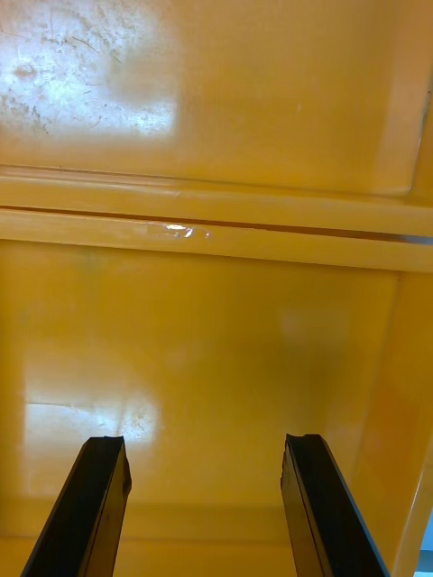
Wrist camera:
Of pixel column 64, row 448 and pixel column 321, row 141, which sits deeper in the scene?
A. pixel column 64, row 448
B. pixel column 321, row 141
Answer: A
Measure how far pixel column 225, row 22 and pixel column 227, row 224 are from each other.
A. 9.3 cm
B. 13.1 cm
Answer: B
depth from camera for pixel column 227, row 224
A. 38.5 cm
B. 17.9 cm
Answer: B
